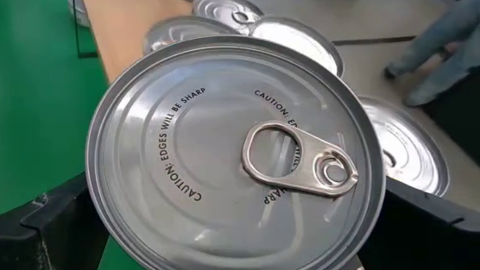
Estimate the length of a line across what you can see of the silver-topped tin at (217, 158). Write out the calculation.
Real span ~ 8.5 cm
Endpoints: (85, 158), (381, 158)
Span in pixels = 381 - 85 = 296 px
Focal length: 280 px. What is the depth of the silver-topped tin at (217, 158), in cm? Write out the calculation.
Depth = focal length * real span / span in pixels = 280 * 8.5 / 296 = 8.0 cm
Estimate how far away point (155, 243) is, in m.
0.070
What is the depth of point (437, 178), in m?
0.187
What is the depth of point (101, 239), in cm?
8.5
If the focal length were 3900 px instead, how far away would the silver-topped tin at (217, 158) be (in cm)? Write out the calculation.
Depth = focal length * real span / span in pixels = 3900 * 8.5 / 296 = 112.0 cm
